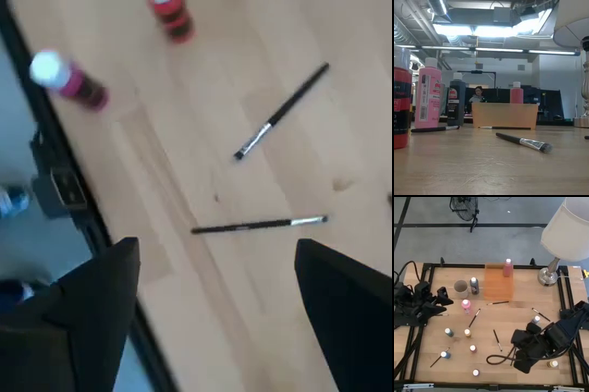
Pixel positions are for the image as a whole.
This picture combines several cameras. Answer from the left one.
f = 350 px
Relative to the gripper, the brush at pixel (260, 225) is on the right.
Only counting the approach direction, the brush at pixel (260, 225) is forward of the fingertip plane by 235 millimetres.
